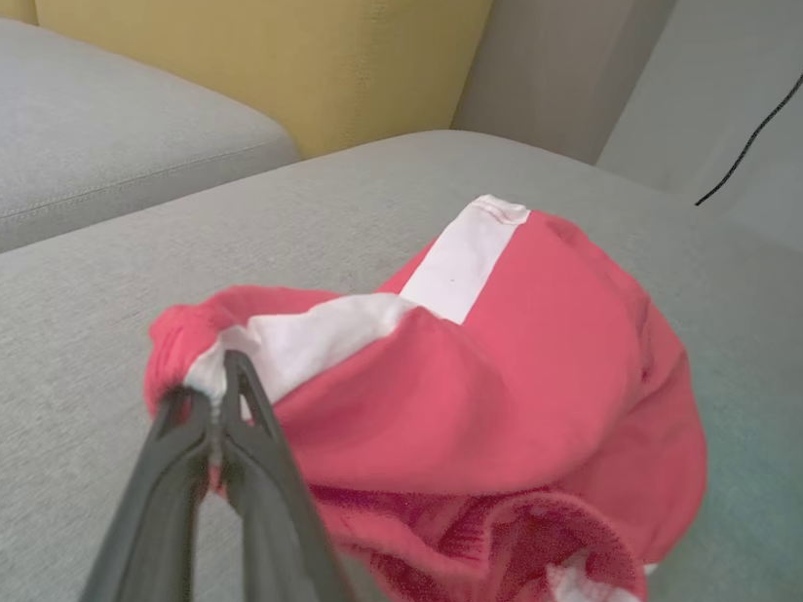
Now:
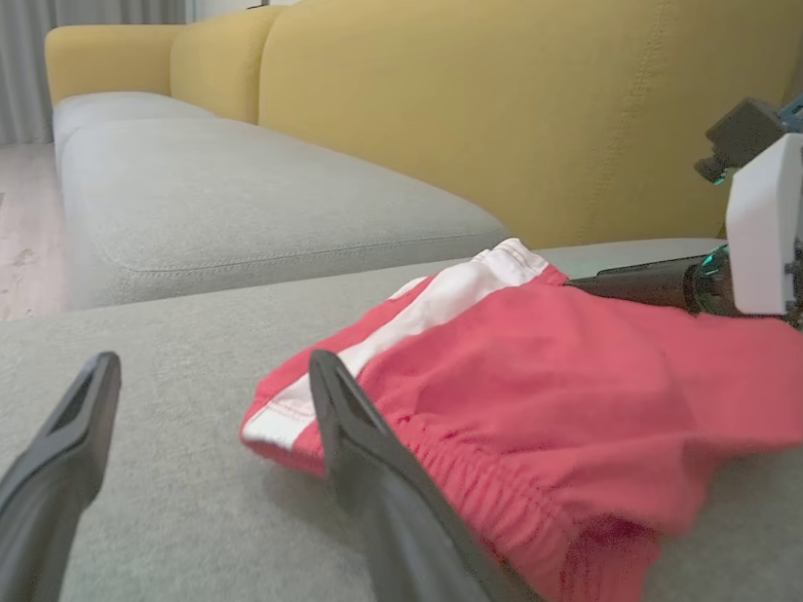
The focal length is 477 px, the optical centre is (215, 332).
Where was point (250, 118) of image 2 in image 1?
[28, 16]
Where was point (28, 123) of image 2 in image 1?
out of view
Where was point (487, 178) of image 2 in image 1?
[270, 84]
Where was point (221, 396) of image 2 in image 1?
[47, 367]
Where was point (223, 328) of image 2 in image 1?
[38, 294]
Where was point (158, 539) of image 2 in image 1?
[15, 512]
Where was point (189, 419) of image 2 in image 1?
[21, 396]
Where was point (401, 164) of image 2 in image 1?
[193, 69]
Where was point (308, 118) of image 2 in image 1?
[92, 16]
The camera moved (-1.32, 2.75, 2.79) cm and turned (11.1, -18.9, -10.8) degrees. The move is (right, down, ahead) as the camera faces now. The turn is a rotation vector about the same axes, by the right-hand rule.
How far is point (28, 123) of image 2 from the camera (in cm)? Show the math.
Same point in image 1: out of view, so can't triangulate
Estimated depth ≈ 319.6 cm
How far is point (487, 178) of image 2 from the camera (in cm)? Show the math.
Same point in image 1: (270, 84)
Lens distortion: small
Without the rotation = (270, 84) rotated by (-11.1, 18.9, 10.8) degrees = (471, 202)
Parallax in y = 202 - 178 = 24 px
Pixels from centre = 202 - 332 = -130 px
Depth = (focal length · move down - pixels from centre · move ahead) / parallax = (477 · 2.75 - (-130) · 2.79) / 24 = (1311.75 - (-362.7)) / 24 = 1674.45 / 24 = 69.8 cm
